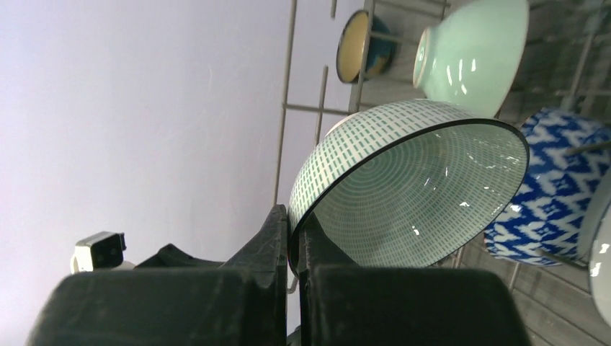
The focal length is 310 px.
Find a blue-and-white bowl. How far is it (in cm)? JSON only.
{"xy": [537, 223], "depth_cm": 18.4}
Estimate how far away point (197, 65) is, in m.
0.656
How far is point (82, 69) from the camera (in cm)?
59.6
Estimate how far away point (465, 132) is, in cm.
14.3
